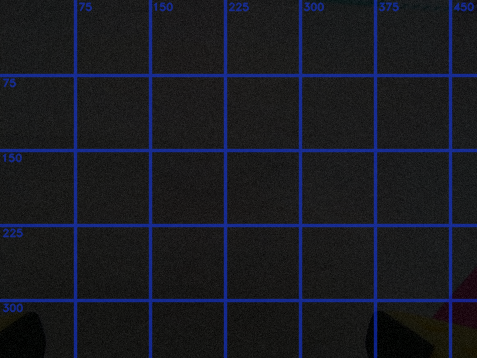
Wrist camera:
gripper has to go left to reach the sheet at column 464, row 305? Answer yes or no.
No.
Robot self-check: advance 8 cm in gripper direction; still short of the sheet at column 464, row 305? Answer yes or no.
No.
